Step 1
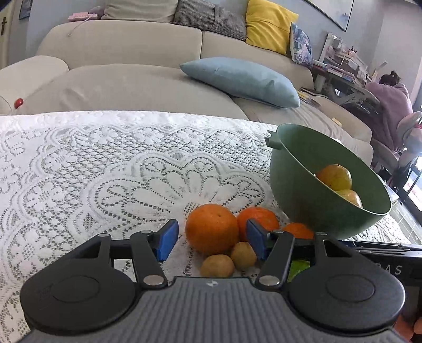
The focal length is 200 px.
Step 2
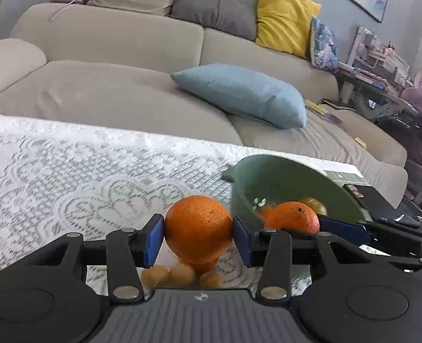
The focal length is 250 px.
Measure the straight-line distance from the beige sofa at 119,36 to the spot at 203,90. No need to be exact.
Roughly 24in.

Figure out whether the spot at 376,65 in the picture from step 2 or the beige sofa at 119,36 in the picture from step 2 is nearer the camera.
The beige sofa at 119,36 in the picture from step 2.

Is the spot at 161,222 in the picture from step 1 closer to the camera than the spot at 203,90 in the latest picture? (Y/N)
Y.

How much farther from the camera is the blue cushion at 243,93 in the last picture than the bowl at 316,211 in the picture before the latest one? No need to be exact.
22in.

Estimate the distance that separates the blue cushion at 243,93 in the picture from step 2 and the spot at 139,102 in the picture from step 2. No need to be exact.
Roughly 12in.

